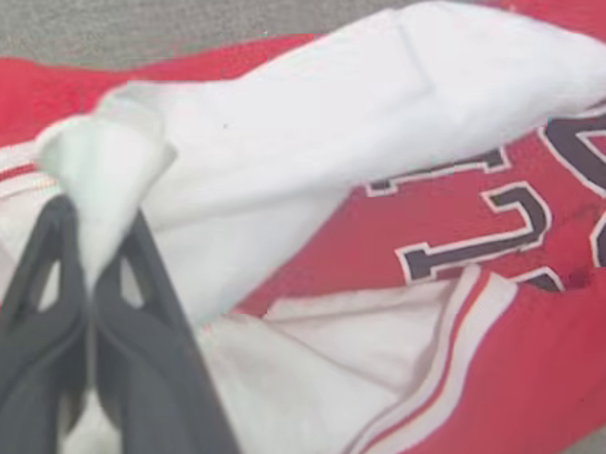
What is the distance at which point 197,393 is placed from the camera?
7.1 centimetres

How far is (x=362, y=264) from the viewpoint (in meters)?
0.246

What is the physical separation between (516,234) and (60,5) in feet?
0.584

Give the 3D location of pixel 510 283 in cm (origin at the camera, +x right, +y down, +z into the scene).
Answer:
(6.4, 1.7, 25.5)

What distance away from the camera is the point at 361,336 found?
0.225m

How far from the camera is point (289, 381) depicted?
0.665 feet

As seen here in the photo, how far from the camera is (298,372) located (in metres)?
0.205

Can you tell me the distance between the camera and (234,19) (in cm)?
26.3

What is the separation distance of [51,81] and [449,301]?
0.467ft

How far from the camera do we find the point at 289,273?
23.4 centimetres

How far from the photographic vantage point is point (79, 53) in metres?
0.235

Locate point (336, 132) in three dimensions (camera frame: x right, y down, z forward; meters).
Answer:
(0.007, -0.020, 0.153)

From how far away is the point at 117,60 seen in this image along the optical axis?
23.9cm

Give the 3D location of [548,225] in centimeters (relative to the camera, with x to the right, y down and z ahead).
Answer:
(8.4, -0.2, 27.9)
